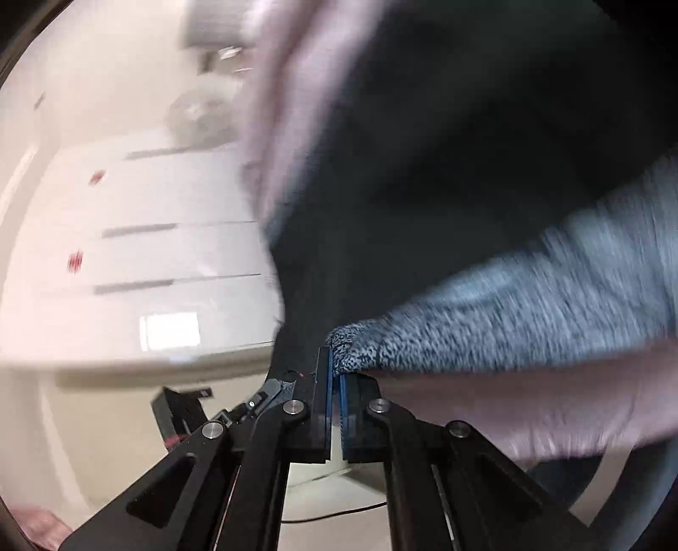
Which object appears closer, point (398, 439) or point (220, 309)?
point (398, 439)

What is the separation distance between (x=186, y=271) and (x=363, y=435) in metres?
1.44

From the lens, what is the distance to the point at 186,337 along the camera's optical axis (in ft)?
3.80

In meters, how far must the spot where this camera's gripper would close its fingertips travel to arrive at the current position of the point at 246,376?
1.51

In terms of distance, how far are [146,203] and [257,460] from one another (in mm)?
1787

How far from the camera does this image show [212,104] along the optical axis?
1.39m

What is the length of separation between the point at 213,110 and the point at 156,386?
1.89m

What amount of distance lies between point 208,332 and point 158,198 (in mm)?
939

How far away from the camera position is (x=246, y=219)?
150.8 cm

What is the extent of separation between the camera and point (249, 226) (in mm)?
1495

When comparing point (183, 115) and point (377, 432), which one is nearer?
point (377, 432)

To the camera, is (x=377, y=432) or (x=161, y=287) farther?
(x=161, y=287)

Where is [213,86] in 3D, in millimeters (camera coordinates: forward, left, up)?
(1308, 877, 1467)

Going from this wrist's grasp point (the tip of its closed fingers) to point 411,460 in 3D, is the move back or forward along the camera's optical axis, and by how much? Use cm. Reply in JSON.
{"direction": "back", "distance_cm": 7.4}

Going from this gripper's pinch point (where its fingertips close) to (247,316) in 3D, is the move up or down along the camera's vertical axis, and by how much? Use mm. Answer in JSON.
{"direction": "down", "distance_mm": 114}

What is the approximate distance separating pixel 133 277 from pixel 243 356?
76.6 cm

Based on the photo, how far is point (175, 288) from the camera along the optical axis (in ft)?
3.94

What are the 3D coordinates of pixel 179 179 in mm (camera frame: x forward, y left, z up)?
(1425, 1047, 733)

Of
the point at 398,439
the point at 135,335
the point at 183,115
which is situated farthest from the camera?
the point at 183,115

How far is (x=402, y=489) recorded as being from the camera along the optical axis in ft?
0.15

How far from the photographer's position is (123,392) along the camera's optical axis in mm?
1054

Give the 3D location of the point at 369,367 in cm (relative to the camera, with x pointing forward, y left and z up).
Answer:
(10.7, -1.5, -3.4)

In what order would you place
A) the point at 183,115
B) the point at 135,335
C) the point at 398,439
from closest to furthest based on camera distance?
the point at 398,439, the point at 135,335, the point at 183,115

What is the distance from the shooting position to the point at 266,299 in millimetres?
1374

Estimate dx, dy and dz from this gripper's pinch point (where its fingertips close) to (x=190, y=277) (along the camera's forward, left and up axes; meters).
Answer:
(1.122, 0.780, 0.092)

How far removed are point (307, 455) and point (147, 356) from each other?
1.37 metres

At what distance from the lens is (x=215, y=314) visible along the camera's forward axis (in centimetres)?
125.1
